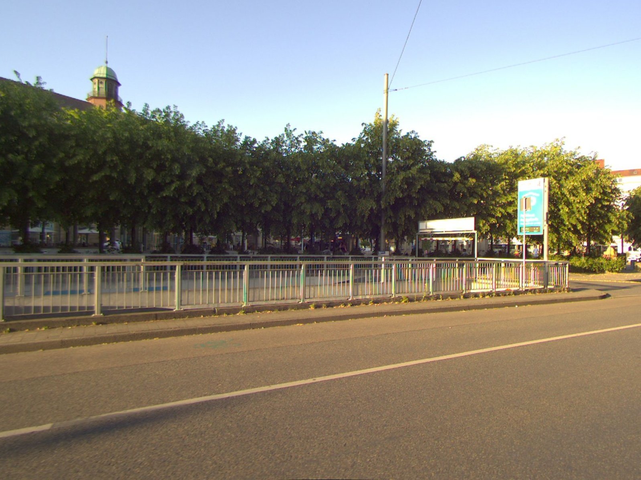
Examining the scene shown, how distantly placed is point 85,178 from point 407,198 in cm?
1583

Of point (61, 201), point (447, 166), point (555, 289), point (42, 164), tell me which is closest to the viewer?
point (555, 289)

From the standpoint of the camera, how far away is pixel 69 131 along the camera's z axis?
54.0 ft

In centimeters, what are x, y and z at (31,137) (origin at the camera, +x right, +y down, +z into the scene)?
(-1127, -385, 1573)

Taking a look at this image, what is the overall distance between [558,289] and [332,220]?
1104 centimetres

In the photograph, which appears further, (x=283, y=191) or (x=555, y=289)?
(x=283, y=191)

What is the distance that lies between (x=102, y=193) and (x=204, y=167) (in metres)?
4.55

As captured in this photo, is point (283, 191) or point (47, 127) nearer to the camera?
point (47, 127)

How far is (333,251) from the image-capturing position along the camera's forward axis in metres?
23.0

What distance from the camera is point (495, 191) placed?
23630 millimetres

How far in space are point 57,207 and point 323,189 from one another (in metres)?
13.9

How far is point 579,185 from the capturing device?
2483 centimetres

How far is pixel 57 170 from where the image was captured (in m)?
16.3

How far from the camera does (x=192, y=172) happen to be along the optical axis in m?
18.0

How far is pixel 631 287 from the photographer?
16385mm

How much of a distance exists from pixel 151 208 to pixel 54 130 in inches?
181

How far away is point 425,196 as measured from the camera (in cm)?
2197

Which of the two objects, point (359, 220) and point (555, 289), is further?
point (359, 220)

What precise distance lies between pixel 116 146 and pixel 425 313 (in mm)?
15169

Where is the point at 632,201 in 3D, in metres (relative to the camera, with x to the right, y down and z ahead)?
(23.68, -2.83, 29.36)

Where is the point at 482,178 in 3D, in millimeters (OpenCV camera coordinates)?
(9815, -3597, 23634)

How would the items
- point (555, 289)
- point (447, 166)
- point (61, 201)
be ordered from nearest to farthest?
point (555, 289)
point (61, 201)
point (447, 166)

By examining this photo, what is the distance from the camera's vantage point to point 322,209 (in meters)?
21.7
